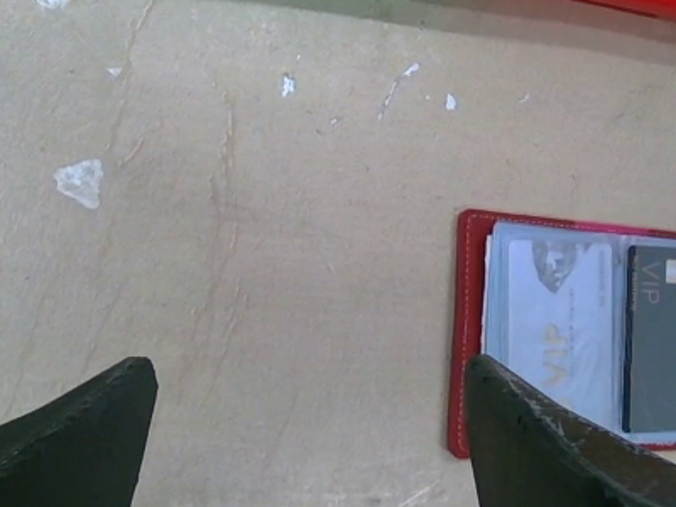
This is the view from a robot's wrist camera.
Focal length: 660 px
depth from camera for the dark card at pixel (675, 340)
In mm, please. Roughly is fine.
302 mm
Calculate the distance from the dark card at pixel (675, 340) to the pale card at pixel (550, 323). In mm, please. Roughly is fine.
70 mm
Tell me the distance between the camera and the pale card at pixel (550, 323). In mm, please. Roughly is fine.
281 mm
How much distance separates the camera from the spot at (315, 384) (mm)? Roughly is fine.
257 mm
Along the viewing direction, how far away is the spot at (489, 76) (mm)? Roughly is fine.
287 mm
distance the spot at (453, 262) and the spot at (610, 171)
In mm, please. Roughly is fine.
94 mm
